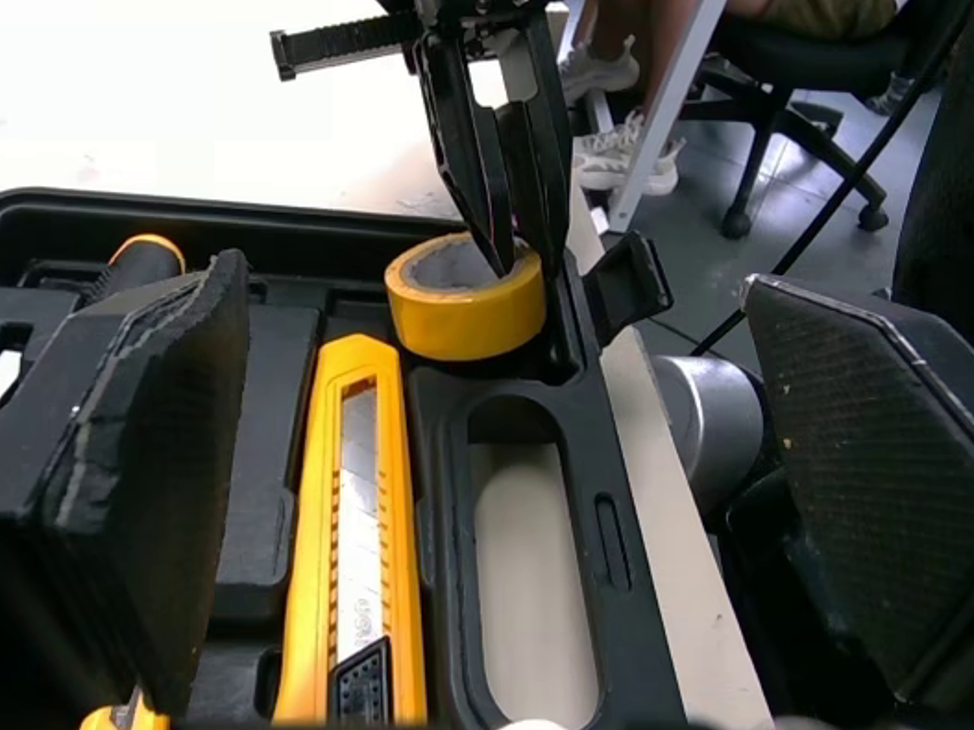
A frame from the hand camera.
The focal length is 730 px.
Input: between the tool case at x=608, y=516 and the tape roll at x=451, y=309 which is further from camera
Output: tape roll
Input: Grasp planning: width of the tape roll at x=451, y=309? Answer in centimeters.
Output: 4.5
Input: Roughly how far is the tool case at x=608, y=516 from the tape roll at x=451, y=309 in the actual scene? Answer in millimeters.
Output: 70
